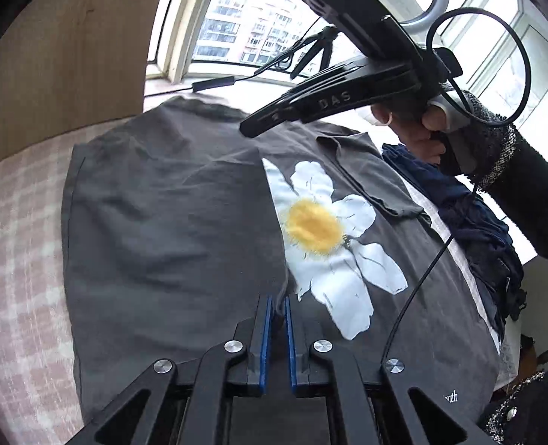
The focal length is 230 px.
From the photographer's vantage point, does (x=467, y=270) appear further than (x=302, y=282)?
Yes

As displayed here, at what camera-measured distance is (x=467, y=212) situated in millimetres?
340

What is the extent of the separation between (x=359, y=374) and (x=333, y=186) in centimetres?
23.8

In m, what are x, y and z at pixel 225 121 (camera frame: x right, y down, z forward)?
(-0.060, -0.126, 0.263)

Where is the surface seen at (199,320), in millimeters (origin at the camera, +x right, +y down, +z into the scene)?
(-43, 55, 119)

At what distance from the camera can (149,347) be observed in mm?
92

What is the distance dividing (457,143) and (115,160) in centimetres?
28.5

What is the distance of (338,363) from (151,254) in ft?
0.401

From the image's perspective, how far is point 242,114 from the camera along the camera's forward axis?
0.274 m

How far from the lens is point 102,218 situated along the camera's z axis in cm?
12.1

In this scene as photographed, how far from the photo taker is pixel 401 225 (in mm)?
282

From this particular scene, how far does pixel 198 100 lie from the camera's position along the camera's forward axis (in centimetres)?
25.0

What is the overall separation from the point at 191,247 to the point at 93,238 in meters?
0.068

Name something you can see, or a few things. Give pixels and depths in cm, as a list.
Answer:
- grey T-shirt [164,226]: 14.9 cm
- dark blue garment [468,219]: 33.9 cm

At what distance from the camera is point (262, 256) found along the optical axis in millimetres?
170

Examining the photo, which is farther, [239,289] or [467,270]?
[467,270]

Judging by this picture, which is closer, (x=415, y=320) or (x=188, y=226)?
(x=188, y=226)

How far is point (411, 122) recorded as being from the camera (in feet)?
0.474
